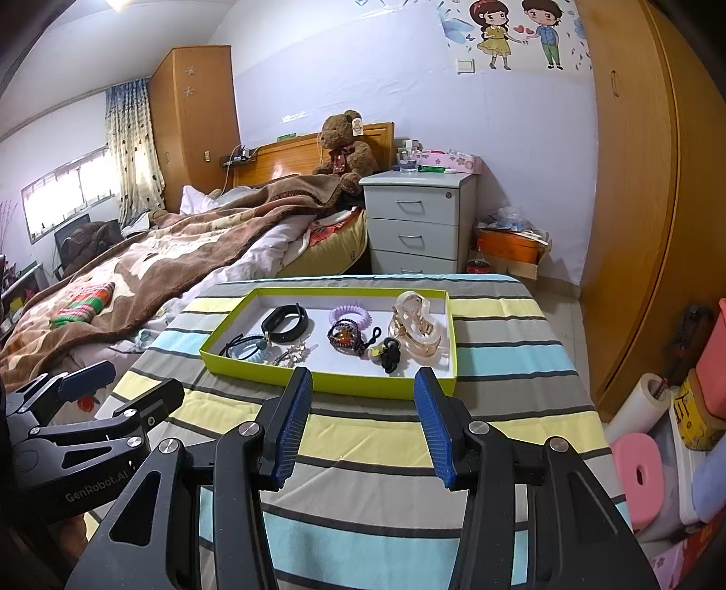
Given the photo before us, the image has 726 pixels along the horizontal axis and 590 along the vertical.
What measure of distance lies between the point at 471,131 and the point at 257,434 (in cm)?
148.3

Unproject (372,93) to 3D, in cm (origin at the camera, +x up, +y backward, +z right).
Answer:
(119.7, -125.3, 6.3)

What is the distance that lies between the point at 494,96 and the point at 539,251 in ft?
2.585

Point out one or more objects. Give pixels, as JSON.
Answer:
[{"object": "dark bead bracelet", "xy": [345, 338]}, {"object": "pink roll", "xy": [640, 472]}, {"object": "black band", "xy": [287, 320]}, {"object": "purple coil hair tie", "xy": [349, 310]}, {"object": "lime-green tray", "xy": [319, 382]}]

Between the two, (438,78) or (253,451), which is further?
(438,78)

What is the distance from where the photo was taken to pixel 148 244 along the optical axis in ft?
4.091

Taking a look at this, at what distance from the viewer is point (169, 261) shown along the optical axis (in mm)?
763

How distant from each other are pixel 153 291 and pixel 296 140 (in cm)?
142.6

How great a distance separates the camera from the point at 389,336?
32.0 cm

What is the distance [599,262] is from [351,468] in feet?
3.983

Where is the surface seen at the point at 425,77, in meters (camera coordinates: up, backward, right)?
(1.182, -1.066, 0.333)

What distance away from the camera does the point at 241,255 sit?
797mm

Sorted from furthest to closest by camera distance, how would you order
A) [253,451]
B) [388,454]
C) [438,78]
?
[438,78] > [388,454] > [253,451]

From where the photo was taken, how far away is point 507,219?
1.143 meters

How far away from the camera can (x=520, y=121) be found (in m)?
0.952

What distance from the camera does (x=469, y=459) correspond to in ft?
0.222

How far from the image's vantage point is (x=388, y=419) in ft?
0.764

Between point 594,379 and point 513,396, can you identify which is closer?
point 513,396
